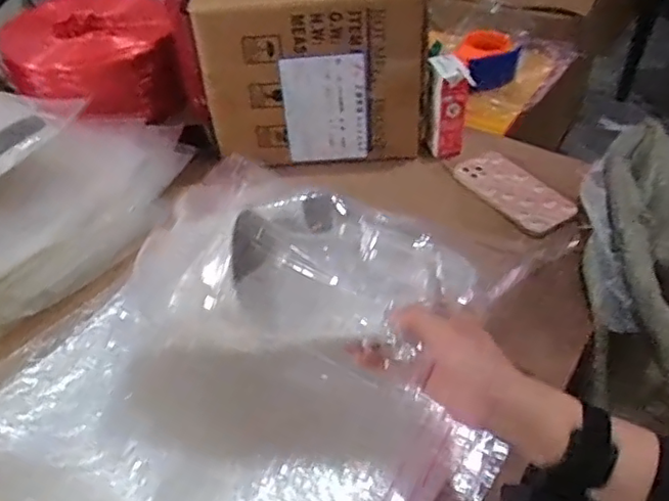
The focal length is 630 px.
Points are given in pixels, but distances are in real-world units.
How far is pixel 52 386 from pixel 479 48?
78.7 centimetres

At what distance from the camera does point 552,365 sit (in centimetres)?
66.8

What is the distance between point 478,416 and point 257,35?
505 mm

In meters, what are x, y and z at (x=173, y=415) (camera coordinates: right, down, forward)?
(-0.146, 0.150, 0.570)

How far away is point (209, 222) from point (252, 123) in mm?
339

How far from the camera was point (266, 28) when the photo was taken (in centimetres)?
73.3

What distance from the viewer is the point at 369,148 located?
2.820ft

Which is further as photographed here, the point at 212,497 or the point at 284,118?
the point at 284,118

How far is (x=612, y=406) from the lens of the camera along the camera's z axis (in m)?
0.656

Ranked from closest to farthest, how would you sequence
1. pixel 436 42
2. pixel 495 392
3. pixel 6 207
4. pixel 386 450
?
1. pixel 495 392
2. pixel 386 450
3. pixel 6 207
4. pixel 436 42

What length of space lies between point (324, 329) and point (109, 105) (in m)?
0.606

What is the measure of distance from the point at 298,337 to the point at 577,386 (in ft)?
1.117

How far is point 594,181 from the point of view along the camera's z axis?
76.9 centimetres

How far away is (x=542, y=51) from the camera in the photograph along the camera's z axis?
108.4 centimetres

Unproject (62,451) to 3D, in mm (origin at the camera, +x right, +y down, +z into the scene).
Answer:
(-239, 177, 553)

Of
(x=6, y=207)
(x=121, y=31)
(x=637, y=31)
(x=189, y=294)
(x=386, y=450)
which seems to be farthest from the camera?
(x=637, y=31)

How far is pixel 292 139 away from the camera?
0.838 meters

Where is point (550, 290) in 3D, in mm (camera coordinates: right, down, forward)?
(235, 44, 682)

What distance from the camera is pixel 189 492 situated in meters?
0.535

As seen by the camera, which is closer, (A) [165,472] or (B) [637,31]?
(A) [165,472]

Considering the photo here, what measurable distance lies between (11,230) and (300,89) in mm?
397

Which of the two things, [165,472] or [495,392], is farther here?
[165,472]

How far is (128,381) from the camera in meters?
0.597
